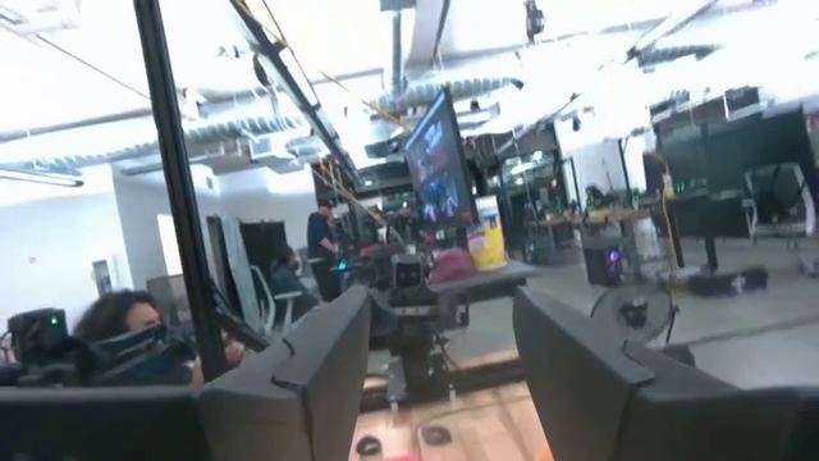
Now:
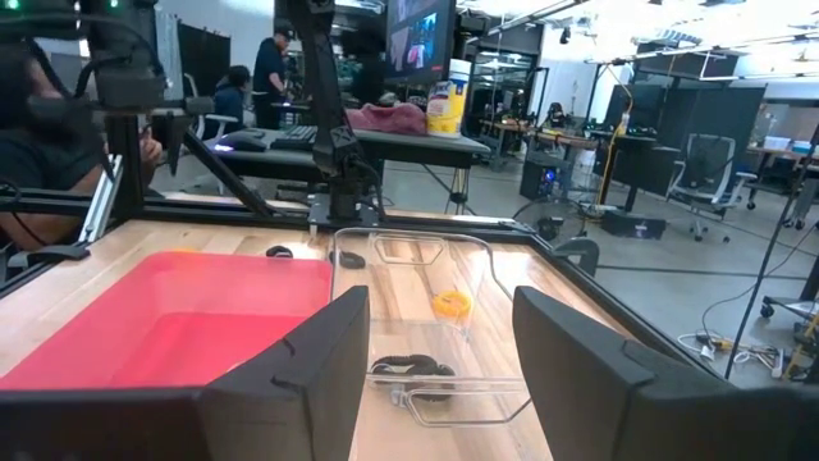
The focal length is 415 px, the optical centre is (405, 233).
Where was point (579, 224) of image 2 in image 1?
[665, 300]
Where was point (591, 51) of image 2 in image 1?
[607, 130]
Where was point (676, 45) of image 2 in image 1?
[687, 97]
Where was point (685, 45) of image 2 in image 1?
[696, 95]
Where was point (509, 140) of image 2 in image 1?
[560, 233]
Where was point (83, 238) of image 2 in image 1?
out of view
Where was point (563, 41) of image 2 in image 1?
[576, 128]
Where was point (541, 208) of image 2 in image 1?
[619, 295]
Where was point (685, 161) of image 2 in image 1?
[753, 199]
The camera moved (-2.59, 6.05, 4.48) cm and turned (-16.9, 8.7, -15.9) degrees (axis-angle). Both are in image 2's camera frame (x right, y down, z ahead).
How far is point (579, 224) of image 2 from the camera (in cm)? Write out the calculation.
Match in image 1: (665, 300)
Lens distortion: small
Corrected for the turn = (665, 300) rotated by (16.9, -8.7, 15.9) degrees = (571, 232)
Parallax in x = 571 - 579 = -8 px, too small to triangulate
Depth ≈ 301.9 cm
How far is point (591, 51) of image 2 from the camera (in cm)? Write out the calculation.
Match in image 1: (607, 130)
Lens distortion: small
Corrected for the turn = (607, 130) rotated by (16.9, -8.7, 15.9) degrees = (588, 56)
Parallax in y = 56 - 51 = 5 px, too small to triangulate
Depth ≈ 501.4 cm
